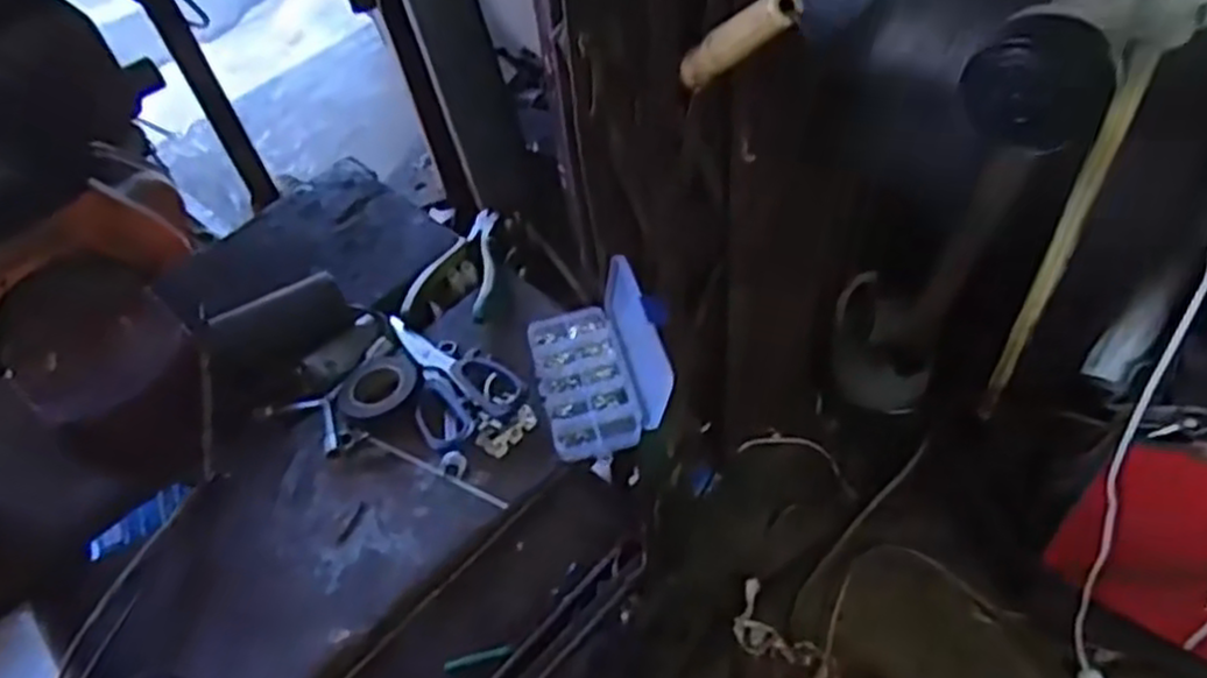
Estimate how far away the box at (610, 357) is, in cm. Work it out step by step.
Edges: (619, 255), (564, 460)
Real span across the line of sight ~ 16.2 cm
Apparent span = sqrt((619 - 564)**2 + (460 - 255)**2) = 212 px
Focal length ~ 830 px
Depth = focal length * real span / apparent span = 830 * 16.2 / 212 = 63.4 cm
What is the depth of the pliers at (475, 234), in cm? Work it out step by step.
Edges: (499, 213), (402, 317)
Real span across the line of sight ~ 12.8 cm
Apparent span = sqrt((499 - 402)**2 + (317 - 213)**2) = 142 px
Depth = focal length * real span / apparent span = 830 * 12.8 / 142 = 74.8 cm
